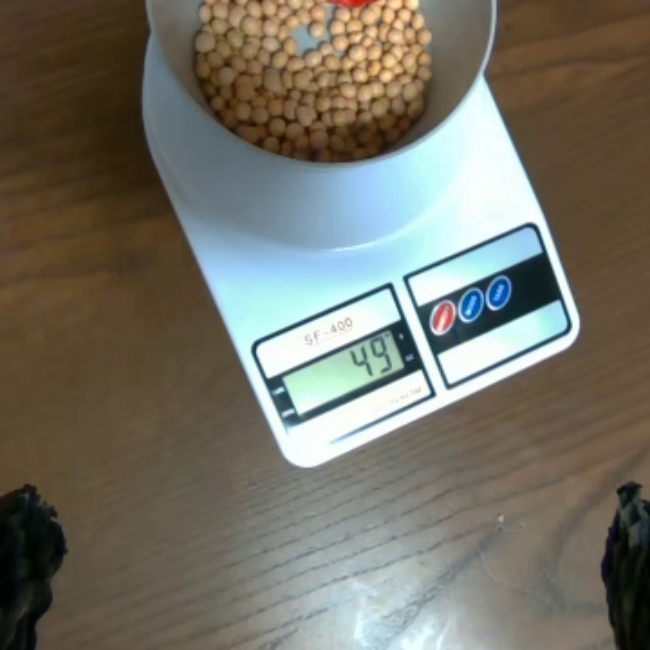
> If the hand keeps moving straight where it points, how far until the fingertips are level with the display seen at (365, 362)?
156 mm
> How far sideways must you move the gripper to be aligned with the white scale seen at (378, 325)?
19 mm right
> if the hand moves 100 mm straight ahead, does it still fall short of the white scale seen at (378, 325)
True or false?
True
> The display seen at (365, 362) is to the right of the end effector, true? True or false?
True
